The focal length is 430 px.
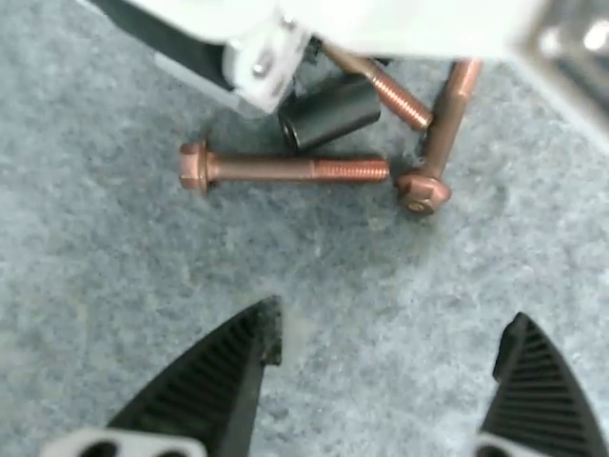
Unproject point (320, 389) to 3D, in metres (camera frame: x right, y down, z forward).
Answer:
(0.002, 0.057, 0.151)

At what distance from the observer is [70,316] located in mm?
145

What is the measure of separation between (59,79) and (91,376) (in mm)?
105

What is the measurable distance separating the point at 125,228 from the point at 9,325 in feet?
0.16

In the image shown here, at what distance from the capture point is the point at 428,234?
0.536ft

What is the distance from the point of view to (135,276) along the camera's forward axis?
14.9 centimetres

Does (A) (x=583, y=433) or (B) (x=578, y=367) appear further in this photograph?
(B) (x=578, y=367)

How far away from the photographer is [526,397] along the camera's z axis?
0.293 feet

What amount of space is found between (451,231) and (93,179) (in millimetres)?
132

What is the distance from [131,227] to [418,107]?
0.374ft

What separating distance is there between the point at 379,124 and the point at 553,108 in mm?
74

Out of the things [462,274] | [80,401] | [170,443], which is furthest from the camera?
[462,274]

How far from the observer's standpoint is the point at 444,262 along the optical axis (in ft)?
0.53

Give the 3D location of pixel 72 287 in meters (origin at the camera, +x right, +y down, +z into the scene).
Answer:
(-0.082, 0.020, 0.146)

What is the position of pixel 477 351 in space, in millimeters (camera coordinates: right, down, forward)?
(60, 46, 160)

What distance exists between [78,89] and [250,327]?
0.364 ft

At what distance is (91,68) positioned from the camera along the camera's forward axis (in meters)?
0.16

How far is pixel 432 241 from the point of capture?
16.3 cm

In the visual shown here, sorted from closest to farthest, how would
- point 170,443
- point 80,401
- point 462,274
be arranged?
point 170,443 → point 80,401 → point 462,274

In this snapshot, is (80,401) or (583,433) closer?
(583,433)

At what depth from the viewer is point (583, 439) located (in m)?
0.08

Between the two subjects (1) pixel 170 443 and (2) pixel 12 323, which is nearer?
(1) pixel 170 443

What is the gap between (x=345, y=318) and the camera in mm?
155
